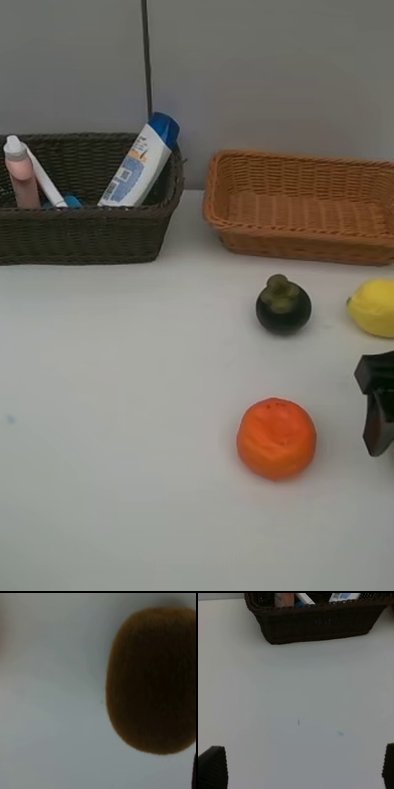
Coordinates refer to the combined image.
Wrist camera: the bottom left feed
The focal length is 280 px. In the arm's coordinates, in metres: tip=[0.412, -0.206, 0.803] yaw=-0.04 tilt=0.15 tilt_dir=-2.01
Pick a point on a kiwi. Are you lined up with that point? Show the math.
Kiwi: at (163, 677)
Where the gripper would land: (96, 685)
Gap right in the image ~ 0.032 m
Gap up in the image ~ 0.028 m
Image right, in the arm's axes = (cos(yaw), sin(yaw)) = (cos(-0.04), sin(-0.04)) = (0.999, -0.040)
Image up, in the arm's axes = (-sin(yaw), cos(yaw)) = (0.040, 0.999)
Move = gap right * image right + gap up * image up = 0.032 * (0.999, -0.040) + 0.028 * (0.040, 0.999) = (0.033, 0.027) m
New position = tip + move = (0.412, -0.206) + (0.033, 0.027) = (0.445, -0.179) m
Length of the move = sqrt(0.033**2 + 0.027**2) = 0.043 m
Lined up (within 0.02 m)? 0.043 >= 0.02, so no
